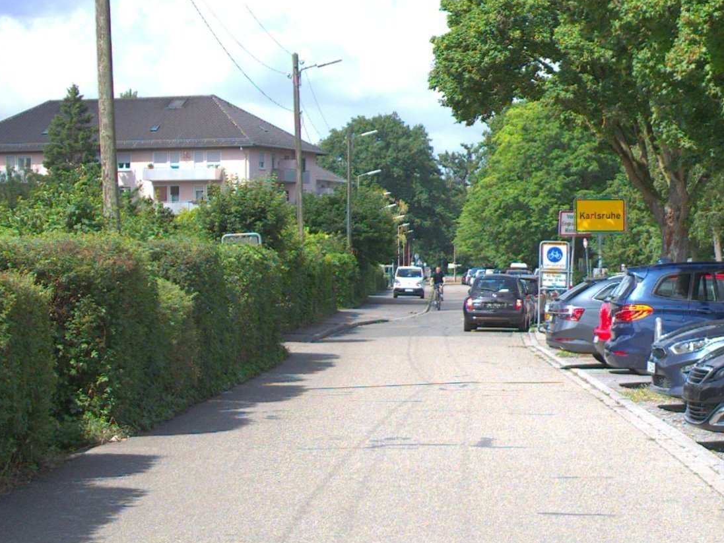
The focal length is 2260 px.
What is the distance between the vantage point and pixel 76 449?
19035mm

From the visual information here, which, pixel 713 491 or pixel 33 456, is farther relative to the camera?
pixel 33 456

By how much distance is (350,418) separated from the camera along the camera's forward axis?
22666mm

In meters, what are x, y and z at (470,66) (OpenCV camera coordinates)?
(1.88, -3.53, 39.11)

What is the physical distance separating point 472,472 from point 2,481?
3.55 m

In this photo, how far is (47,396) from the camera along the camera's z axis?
1615 centimetres

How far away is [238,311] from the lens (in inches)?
1071

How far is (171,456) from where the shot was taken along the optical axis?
17911 millimetres

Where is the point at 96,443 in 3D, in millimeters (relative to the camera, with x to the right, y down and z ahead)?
(-2209, 1423, 18983)

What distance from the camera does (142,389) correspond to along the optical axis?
20.1 m

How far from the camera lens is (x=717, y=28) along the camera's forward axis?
79.0 ft

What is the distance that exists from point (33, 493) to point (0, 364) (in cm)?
95

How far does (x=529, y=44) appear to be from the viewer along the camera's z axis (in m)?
38.9

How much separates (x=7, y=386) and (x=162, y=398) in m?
6.34

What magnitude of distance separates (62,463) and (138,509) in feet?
8.79

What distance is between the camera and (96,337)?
772 inches

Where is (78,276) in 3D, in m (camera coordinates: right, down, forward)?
(-2.42, 0.04, 19.51)

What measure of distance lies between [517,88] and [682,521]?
87.3 ft

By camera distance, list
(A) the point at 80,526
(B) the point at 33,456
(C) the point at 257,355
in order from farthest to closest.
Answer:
(C) the point at 257,355 > (B) the point at 33,456 > (A) the point at 80,526

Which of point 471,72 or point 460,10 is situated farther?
point 460,10

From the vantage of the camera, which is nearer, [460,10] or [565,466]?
[565,466]

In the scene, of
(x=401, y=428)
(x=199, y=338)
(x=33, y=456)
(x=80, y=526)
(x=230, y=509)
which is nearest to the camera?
(x=80, y=526)

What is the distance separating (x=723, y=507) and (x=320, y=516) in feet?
8.82
